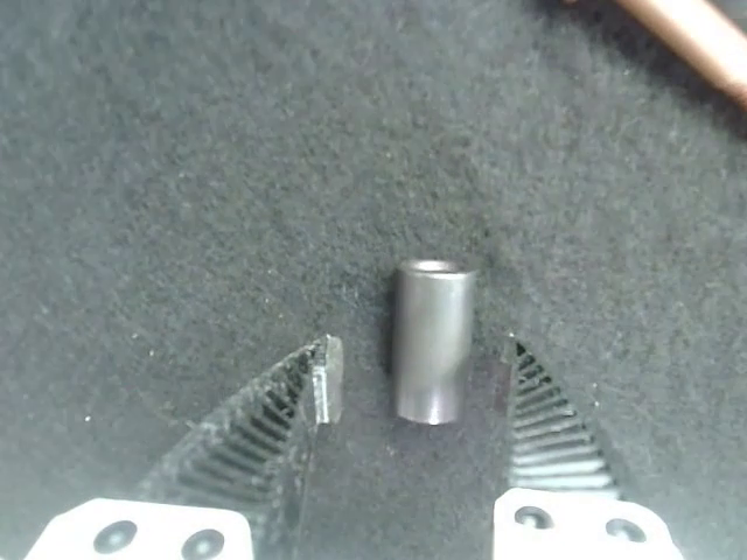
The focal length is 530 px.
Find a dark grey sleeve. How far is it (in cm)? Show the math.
Position in the image: (432, 341)
Edge pixels: (426, 424), (437, 261)
Apparent size = sqrt((437 - 426)^2 + (424 - 261)^2) = 163 px
True size: about 4.1 cm
Distance = focal length * true size / apparent size = 530 * 4.1 / 163 = 13.3 cm
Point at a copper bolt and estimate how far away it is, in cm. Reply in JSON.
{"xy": [700, 28], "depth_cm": 11.9}
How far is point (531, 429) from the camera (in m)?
0.10
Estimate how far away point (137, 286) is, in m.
0.15
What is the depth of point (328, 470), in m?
0.15
